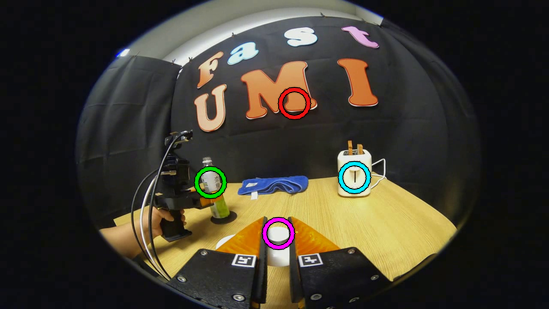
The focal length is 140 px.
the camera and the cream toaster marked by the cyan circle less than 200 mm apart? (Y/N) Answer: N
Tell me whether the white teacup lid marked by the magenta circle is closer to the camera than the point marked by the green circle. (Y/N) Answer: Y
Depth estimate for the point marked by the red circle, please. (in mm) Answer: Its depth is about 595 mm.
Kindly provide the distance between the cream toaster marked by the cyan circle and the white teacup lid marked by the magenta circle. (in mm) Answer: Best guess: 364 mm.
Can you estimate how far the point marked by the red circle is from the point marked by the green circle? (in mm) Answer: Around 524 mm.
